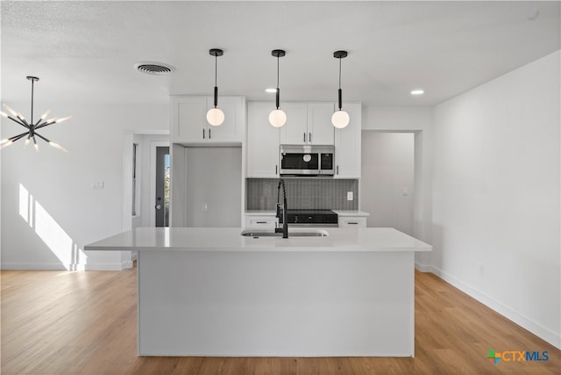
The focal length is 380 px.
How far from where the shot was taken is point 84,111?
5.44 m

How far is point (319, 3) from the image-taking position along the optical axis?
232cm

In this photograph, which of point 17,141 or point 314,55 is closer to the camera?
point 314,55

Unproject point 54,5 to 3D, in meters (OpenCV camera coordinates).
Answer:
(-1.39, -1.12, 2.35)

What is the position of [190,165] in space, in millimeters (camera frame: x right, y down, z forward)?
(-1291, -315, 5488)

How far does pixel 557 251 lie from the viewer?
305 cm

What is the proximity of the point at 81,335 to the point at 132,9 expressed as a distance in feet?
8.42

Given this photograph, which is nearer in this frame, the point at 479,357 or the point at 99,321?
the point at 479,357

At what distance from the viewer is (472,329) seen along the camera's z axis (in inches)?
132

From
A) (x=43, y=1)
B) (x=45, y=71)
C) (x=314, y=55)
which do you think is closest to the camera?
(x=43, y=1)

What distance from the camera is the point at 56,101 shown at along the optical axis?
5309 mm

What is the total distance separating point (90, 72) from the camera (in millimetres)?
3840

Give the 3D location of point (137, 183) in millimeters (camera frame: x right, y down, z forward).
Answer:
(-2371, -72, 6320)

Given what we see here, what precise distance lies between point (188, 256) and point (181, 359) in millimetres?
747

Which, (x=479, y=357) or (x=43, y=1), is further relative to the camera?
(x=479, y=357)

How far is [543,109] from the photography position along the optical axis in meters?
3.21

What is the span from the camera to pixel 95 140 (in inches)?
215

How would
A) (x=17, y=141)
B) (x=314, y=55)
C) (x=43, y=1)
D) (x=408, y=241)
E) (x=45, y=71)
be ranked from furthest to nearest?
(x=17, y=141), (x=45, y=71), (x=314, y=55), (x=408, y=241), (x=43, y=1)

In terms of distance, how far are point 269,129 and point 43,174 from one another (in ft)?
10.9

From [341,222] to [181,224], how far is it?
7.10ft

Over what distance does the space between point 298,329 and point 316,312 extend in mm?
182

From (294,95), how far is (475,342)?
10.5 ft

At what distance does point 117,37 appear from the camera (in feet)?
9.42
